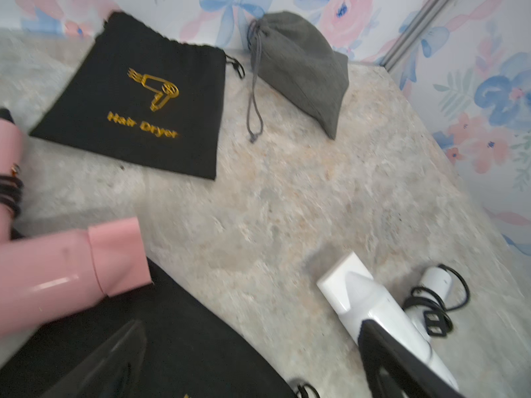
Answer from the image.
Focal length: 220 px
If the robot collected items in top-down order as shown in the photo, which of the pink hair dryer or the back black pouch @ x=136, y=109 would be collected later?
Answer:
the pink hair dryer
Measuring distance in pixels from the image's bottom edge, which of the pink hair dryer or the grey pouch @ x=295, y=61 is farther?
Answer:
the grey pouch
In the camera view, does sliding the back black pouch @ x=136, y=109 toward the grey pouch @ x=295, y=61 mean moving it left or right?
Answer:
right
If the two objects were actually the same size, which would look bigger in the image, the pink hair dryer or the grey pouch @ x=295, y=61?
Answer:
the pink hair dryer
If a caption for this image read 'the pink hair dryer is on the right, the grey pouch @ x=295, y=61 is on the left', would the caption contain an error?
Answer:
yes
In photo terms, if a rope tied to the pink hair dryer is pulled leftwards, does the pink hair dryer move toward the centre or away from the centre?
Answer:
away from the centre
